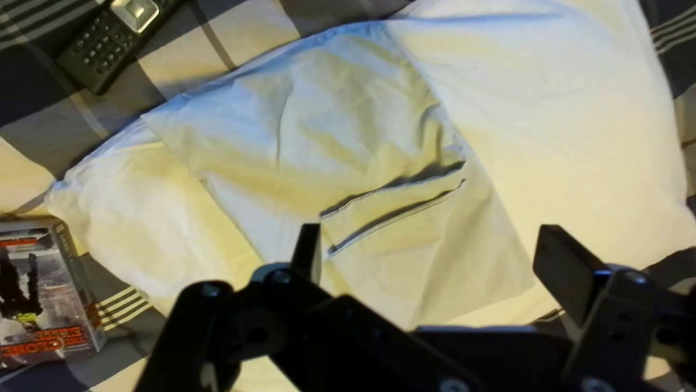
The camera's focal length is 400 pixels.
**Tell me the distance from the camera to the pale towel near (336, 158). In cm, please.**
The camera is separated from the pale towel near (336, 158) by 38.3 centimeters.

**How far does the camera sit from the surface at (493, 302) (cm)?**
Relative to the camera, the surface at (493, 302) sits at a depth of 43.6 centimeters.

**depth of the surface at (109, 151)
In cm, please.**
The camera's distance to the surface at (109, 151) comes out to 39.1 centimeters.

**What is the true 3D distance from the surface at (460, 68) to the pale towel near (336, 158) (cm)?**
The vector from the surface at (460, 68) to the pale towel near (336, 158) has a length of 14.7 centimeters.

**Tell me if the surface at (318, 196) is beyond 100 centimeters from the camera. Yes or no?**
no

**Could you estimate how far the surface at (460, 68) is from the camera (cm)?**
The range from the camera to the surface at (460, 68) is 38.4 centimeters.

